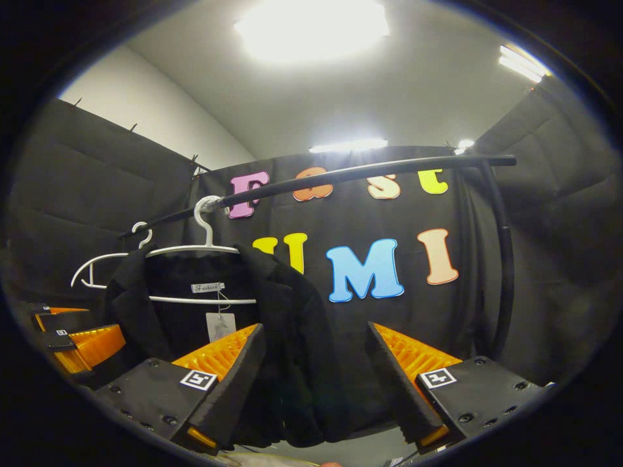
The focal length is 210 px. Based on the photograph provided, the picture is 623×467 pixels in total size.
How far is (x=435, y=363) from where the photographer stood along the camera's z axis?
0.074m

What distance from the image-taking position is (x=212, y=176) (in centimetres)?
130.4

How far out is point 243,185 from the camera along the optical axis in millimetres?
1211

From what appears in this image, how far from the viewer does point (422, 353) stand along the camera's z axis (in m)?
0.087

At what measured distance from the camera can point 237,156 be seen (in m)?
2.680

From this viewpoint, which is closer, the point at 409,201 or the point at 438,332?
the point at 438,332

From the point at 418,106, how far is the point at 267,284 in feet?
9.019

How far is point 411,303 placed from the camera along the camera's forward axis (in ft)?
2.506

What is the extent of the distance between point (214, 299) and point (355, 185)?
3.072ft

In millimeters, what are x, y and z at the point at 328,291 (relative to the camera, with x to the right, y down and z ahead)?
(73, 294, 893)

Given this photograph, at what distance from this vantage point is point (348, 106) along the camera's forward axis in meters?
1.992

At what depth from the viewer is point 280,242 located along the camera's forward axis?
1043 millimetres

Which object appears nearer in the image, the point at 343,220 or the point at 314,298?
the point at 314,298

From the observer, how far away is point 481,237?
66.9 cm

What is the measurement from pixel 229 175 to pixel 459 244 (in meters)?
1.405

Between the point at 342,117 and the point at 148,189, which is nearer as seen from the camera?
the point at 148,189

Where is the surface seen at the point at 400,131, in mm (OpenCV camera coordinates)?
(1204, -1580, 2338)

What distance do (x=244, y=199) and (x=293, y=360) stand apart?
0.305 metres

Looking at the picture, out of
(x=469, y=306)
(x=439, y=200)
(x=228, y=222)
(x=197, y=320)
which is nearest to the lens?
(x=197, y=320)

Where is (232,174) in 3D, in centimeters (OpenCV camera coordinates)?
(-52.6, -45.1, 127.1)

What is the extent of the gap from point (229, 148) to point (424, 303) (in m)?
2.914

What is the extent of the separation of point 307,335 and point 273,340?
0.213 ft

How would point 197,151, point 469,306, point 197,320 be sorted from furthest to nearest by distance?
point 197,151, point 469,306, point 197,320
